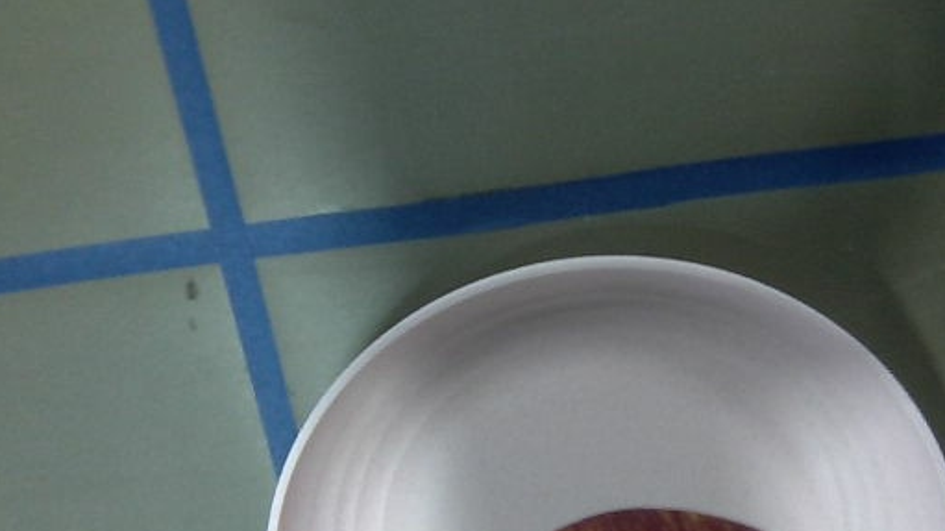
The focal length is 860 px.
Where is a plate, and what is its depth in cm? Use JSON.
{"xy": [555, 393], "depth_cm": 25.2}
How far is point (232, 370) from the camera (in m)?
0.25
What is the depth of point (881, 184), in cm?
23.7
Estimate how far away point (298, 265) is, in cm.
24.4
